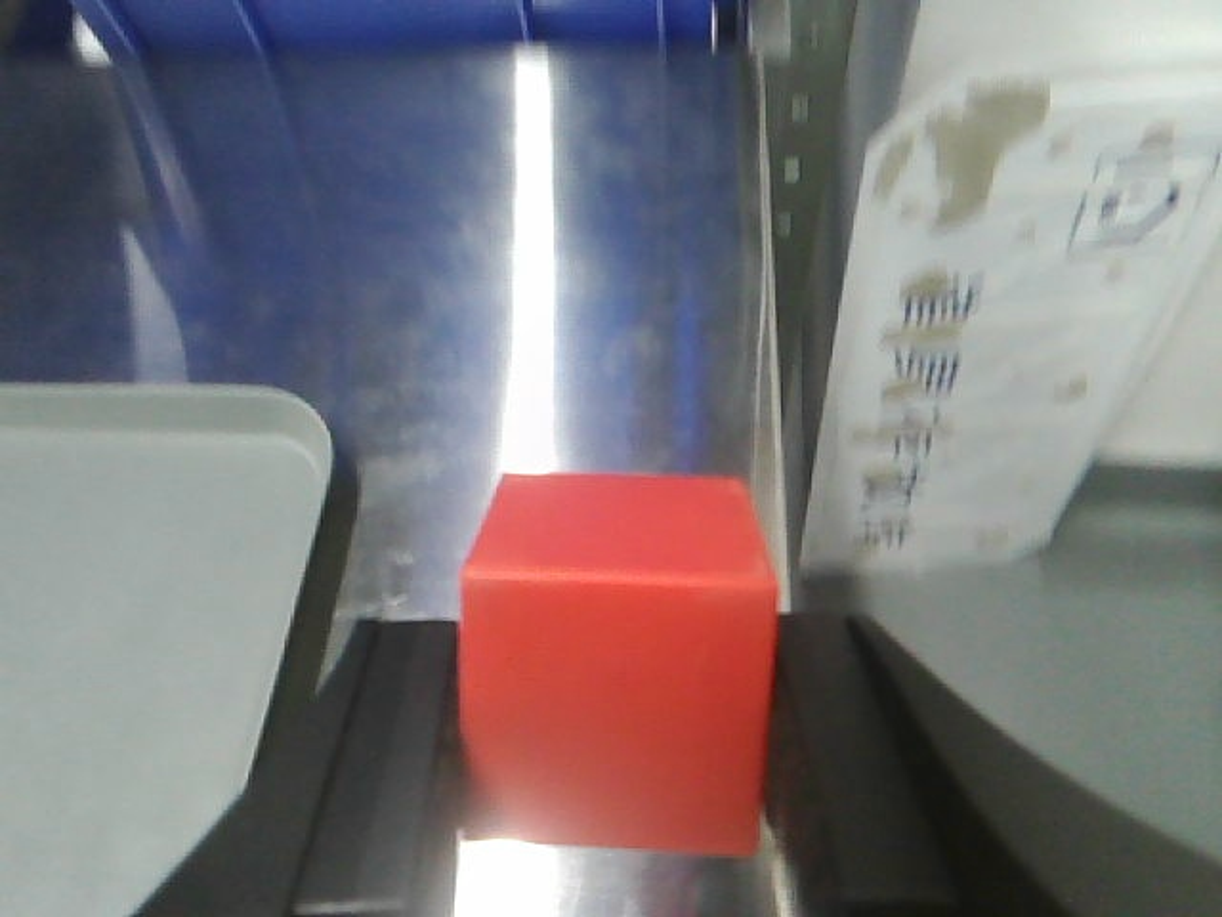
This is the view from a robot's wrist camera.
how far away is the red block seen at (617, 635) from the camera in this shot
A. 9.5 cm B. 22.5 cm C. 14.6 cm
A.
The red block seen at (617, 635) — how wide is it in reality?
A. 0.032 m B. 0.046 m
A.
